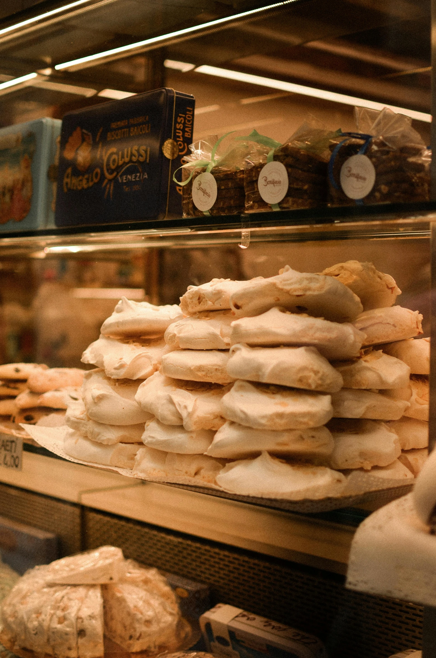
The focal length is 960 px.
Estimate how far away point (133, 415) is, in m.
1.042
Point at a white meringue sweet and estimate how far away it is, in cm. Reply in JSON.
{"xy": [298, 333], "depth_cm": 87.9}
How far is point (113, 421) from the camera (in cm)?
104.6
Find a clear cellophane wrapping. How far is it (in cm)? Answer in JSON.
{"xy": [387, 160], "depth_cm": 85.2}
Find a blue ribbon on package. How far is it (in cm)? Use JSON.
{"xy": [359, 153], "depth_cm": 87.2}
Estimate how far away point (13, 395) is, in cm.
144.2
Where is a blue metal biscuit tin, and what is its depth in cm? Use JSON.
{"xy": [124, 159], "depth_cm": 119.3}
